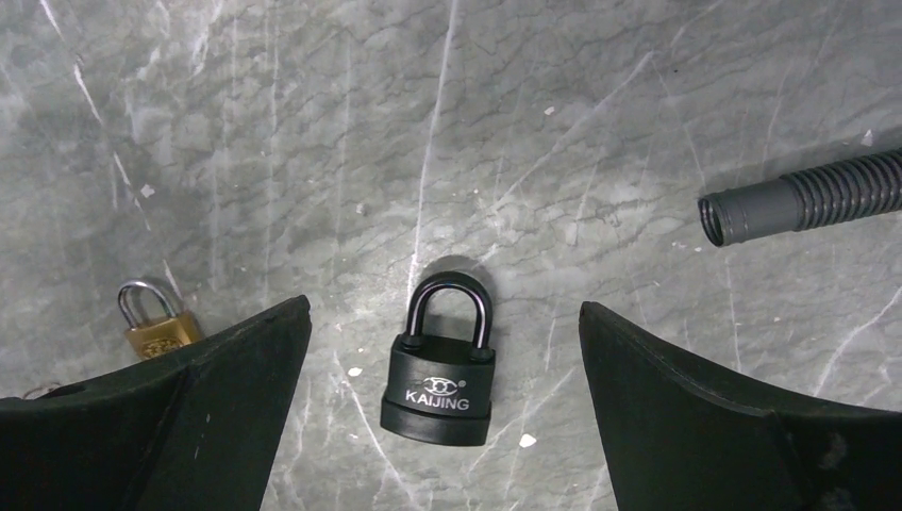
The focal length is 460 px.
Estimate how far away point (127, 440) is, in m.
0.069
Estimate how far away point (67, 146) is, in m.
0.228
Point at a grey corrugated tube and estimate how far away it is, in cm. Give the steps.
Location: (798, 208)
Opposite edges: (798, 171), (810, 228)
Apparent size = √((810 − 798)² + (228 − 171)²) = 58 px
Physical size ≈ 2.4 cm
Depth = focal length × physical size / apparent size = 460 × 2.4 / 58 = 19.0 cm
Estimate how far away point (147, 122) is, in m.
0.220
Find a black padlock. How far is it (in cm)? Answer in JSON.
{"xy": [441, 389], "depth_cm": 22.6}
